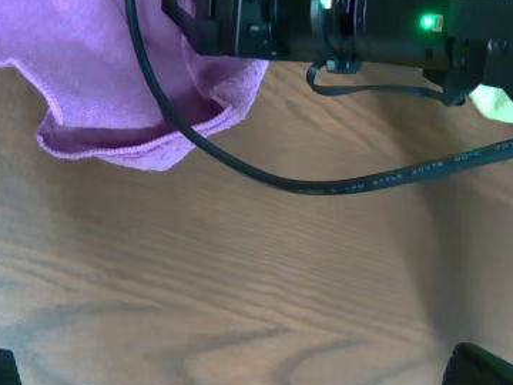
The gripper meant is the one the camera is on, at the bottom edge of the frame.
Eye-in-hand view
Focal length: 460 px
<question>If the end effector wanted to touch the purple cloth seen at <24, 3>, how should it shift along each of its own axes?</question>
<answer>5.1 in left, 2.3 in up, 10.0 in forward</answer>
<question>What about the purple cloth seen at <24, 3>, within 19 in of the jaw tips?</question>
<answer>Yes</answer>
